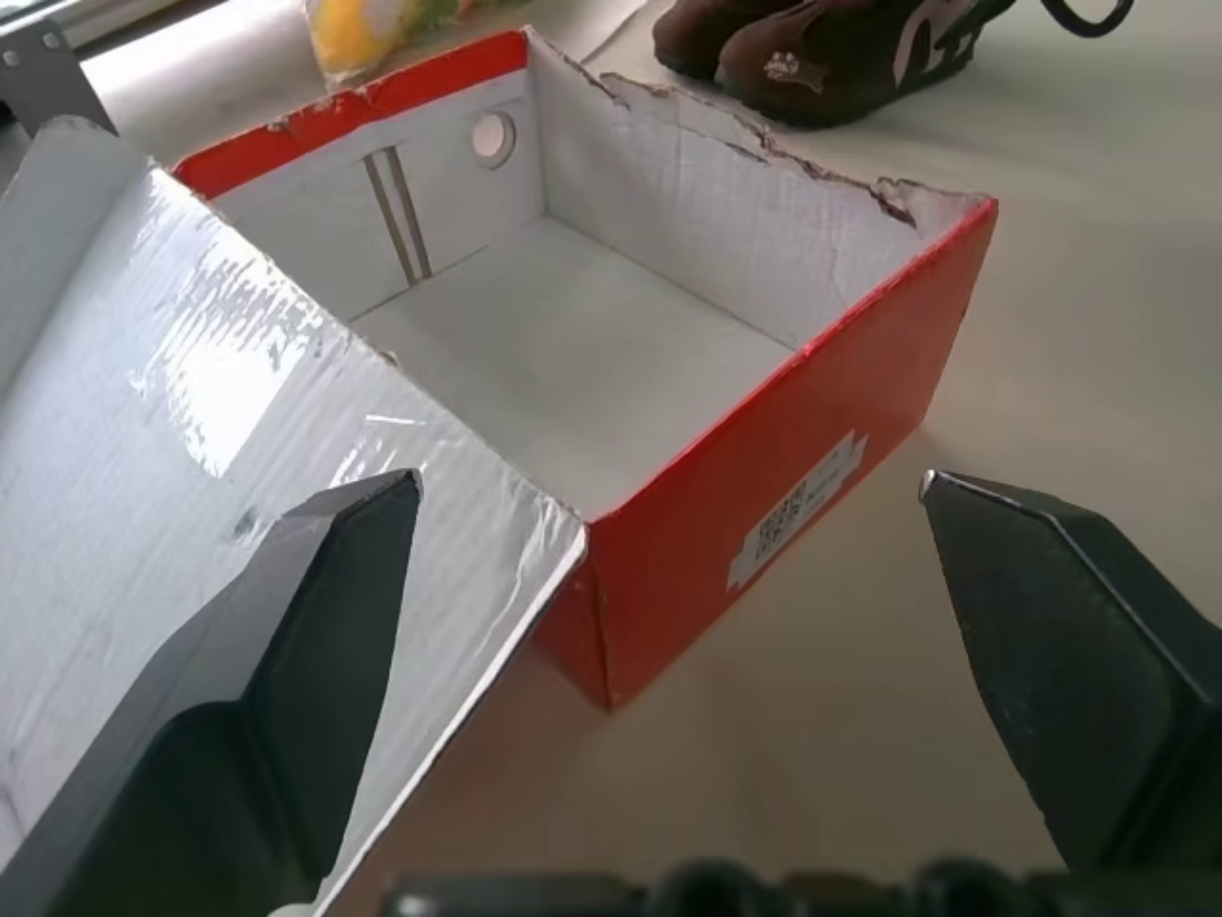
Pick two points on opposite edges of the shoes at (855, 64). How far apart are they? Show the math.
True span ~ 14.8 cm
Endpoints: (665, 64), (965, 64)
Span in the image = 965 - 665 = 300 px
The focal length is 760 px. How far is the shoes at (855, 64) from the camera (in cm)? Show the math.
Depth = focal length * true span / span in the image = 760 * 14.8 / 300 = 37.5 cm
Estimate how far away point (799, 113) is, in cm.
36.0
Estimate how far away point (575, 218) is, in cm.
33.9
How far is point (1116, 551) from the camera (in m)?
0.074
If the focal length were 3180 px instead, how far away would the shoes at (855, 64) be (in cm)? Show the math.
Depth = focal length * true span / span in the image = 3180 * 14.8 / 300 = 156.9 cm
